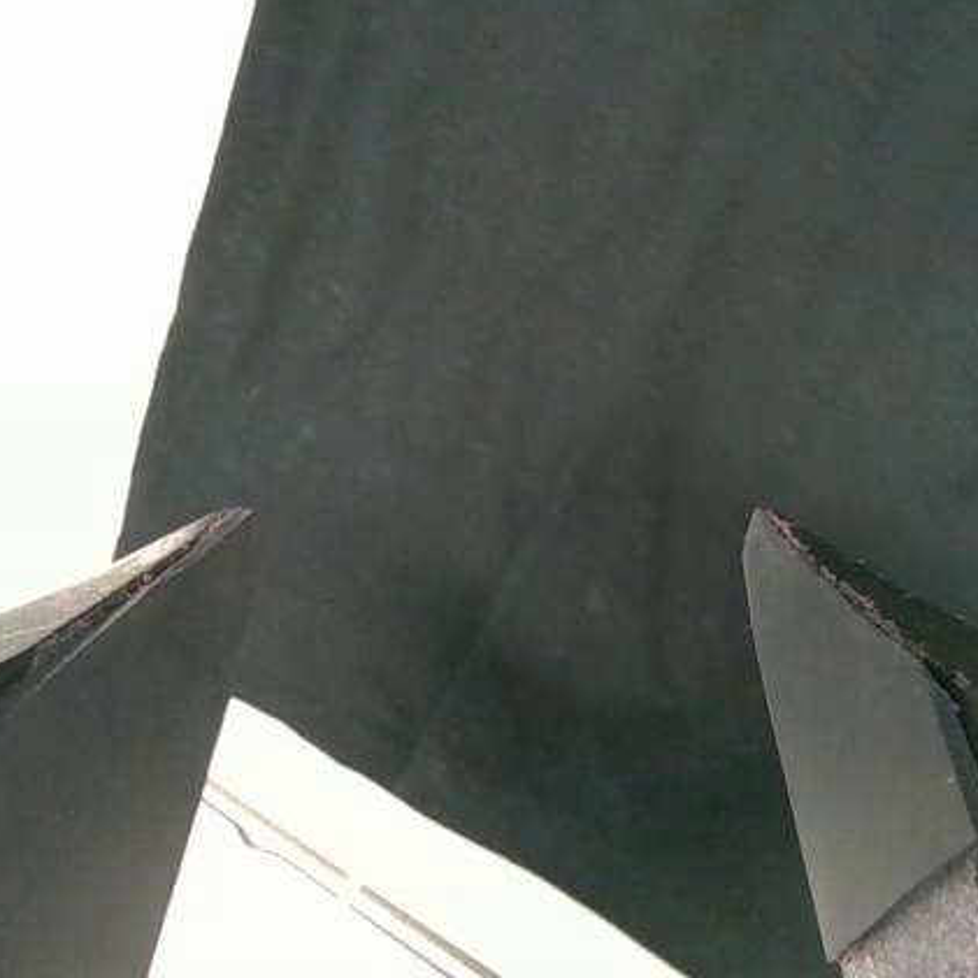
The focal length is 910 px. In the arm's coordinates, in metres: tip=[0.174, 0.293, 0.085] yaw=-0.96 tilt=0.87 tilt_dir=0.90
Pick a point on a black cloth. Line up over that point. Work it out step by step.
Black cloth: at (656, 200)
Going straight down, the gripper lands at: (609, 487)
Error right in the picture ≈ 0.011 m
Error up in the picture ≈ 0.066 m
Picture right, in the arm's axes = (cos(yaw), sin(yaw)) = (cos(-0.96), sin(-0.96)) = (0.574, -0.819)
Picture up, in the arm's axes = (-sin(yaw), cos(yaw)) = (0.819, 0.574)
Move = error right * picture right + error up * picture up = 0.011 * (0.574, -0.819) + 0.066 * (0.819, 0.574) = (0.060, 0.029) m
Goal = tip + move = (0.174, 0.293) + (0.060, 0.029) = (0.234, 0.322) m
Length of the move = sqrt(0.060^2 + 0.029^2) = 0.067 m
Lined up before the move (within 0.02 m)? 0.067 >= 0.02, so no
